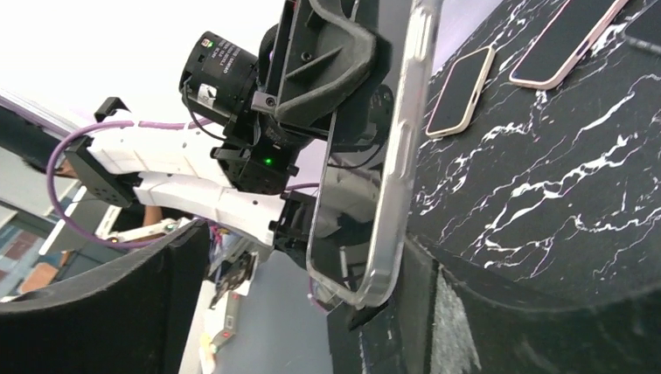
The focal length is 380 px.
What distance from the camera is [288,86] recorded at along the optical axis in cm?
21.1

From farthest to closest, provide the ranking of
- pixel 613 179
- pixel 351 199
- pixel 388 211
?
pixel 613 179, pixel 351 199, pixel 388 211

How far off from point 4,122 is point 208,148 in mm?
650

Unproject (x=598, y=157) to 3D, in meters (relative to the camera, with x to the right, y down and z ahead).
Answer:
(0.243, -0.027, 0.350)

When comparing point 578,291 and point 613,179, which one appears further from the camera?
point 613,179

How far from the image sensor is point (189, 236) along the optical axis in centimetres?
12.6

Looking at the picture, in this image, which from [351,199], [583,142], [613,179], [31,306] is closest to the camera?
[31,306]

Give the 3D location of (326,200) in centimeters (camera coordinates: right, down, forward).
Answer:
(-0.2, 0.6, 17.5)

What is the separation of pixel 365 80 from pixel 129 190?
1.434ft

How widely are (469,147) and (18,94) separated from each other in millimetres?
787

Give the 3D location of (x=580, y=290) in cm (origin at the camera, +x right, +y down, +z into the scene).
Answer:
(19.6, 8.1, 30.4)

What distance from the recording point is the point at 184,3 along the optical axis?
61.6cm

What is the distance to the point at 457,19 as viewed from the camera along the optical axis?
2.169 feet

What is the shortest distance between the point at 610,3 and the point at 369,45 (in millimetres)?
417

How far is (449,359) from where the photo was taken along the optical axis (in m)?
0.085

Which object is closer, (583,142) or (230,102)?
(230,102)

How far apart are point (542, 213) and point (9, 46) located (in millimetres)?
848

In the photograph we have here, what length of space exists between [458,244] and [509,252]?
6.4cm

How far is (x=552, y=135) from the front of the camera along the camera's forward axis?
1.330 ft

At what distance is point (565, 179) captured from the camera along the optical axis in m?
0.365

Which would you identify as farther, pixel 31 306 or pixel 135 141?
pixel 135 141

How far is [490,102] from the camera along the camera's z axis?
0.516 metres

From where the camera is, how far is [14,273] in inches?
91.89
